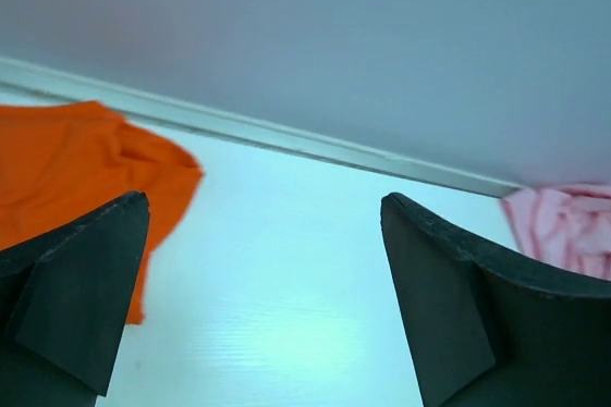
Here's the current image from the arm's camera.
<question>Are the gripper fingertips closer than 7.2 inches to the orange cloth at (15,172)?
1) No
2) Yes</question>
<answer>1</answer>
